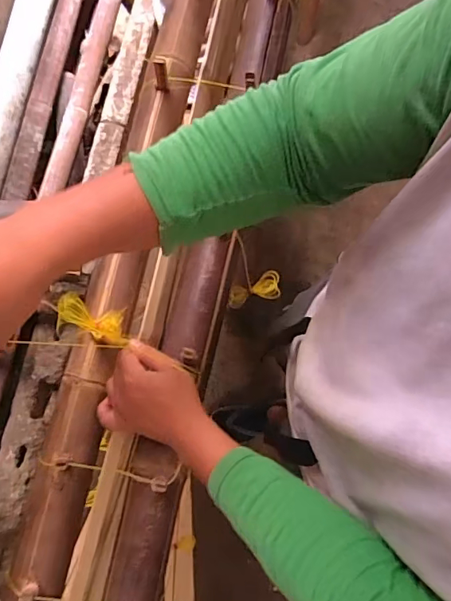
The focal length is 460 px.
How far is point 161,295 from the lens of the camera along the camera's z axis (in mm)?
592

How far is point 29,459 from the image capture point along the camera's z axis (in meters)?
1.112

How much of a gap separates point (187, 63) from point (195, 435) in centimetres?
53.0

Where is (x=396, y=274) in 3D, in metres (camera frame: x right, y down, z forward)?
(0.128, -0.019, 0.356)

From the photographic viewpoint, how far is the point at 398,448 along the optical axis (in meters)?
0.316

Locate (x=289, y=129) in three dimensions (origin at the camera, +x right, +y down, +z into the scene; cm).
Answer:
(4.9, -13.3, 36.5)

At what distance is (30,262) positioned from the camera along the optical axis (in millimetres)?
312

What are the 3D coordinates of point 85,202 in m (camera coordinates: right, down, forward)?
(-0.102, -0.071, 0.329)

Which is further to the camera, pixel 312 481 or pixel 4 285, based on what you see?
pixel 312 481

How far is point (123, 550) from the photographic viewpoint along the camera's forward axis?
52.4 cm

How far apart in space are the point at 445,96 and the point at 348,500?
1.193ft

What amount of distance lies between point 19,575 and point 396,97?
1.928 feet

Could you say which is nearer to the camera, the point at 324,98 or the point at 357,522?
the point at 324,98

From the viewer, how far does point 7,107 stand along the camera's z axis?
1.390 meters

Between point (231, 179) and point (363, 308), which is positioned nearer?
point (231, 179)

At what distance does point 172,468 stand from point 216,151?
1.254ft

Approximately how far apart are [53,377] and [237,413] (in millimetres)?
541

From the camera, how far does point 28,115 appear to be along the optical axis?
4.089 ft

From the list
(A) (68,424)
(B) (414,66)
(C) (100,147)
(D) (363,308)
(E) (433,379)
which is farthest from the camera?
(C) (100,147)

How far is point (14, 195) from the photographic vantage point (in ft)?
3.937

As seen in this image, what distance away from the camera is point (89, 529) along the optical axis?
21.17 inches

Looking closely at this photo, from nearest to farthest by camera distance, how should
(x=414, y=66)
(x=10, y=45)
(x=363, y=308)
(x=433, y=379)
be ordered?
(x=414, y=66) → (x=433, y=379) → (x=363, y=308) → (x=10, y=45)

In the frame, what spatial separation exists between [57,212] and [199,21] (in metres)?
0.488
